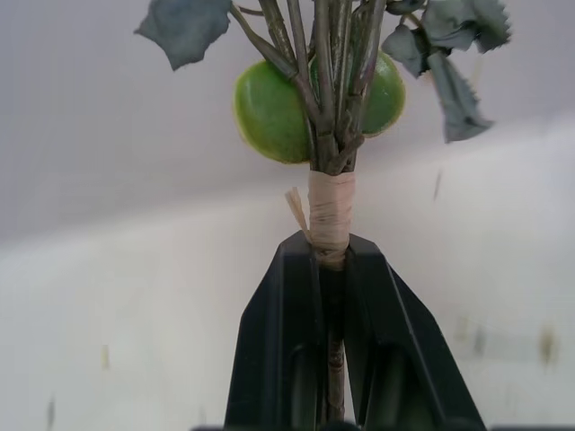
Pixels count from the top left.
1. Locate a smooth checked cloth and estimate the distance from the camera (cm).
I can't spot any smooth checked cloth.
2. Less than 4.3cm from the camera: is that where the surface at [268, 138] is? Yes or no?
No
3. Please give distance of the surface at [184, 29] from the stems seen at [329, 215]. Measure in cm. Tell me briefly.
My estimate is 5.6cm.
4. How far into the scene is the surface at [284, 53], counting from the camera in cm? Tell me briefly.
Around 8.5cm.
